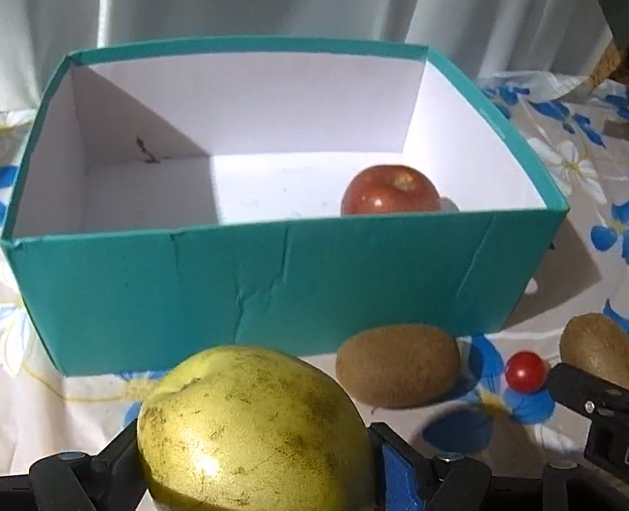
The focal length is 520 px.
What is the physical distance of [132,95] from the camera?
367 millimetres

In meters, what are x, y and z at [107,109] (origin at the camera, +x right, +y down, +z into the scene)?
(-0.158, -0.117, 0.369)

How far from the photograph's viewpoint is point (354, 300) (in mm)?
268

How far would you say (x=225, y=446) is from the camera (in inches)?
3.89

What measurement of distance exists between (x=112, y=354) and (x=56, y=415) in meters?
0.048

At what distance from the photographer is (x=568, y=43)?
0.627 metres

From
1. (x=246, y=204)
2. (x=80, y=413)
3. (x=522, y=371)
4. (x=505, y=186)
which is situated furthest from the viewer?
(x=246, y=204)

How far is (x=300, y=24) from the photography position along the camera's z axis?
52.4cm

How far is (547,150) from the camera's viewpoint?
519mm

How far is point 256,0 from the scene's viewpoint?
482 millimetres

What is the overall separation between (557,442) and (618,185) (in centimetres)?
35.0

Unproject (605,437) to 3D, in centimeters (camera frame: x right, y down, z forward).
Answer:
(11.5, 6.6, 16.8)

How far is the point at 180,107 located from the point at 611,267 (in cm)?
38.3

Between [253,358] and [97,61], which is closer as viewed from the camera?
[253,358]

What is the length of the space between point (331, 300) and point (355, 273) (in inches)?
0.83

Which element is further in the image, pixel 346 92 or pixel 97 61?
pixel 346 92

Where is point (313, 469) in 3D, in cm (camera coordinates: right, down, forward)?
(0.0, 4.4, 10.0)

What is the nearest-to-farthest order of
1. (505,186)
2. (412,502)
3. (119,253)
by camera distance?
(412,502) → (119,253) → (505,186)

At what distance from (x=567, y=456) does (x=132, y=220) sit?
1.104ft

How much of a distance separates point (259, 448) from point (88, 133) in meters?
0.354

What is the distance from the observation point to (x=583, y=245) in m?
0.415

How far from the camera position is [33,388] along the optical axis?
25.3 centimetres
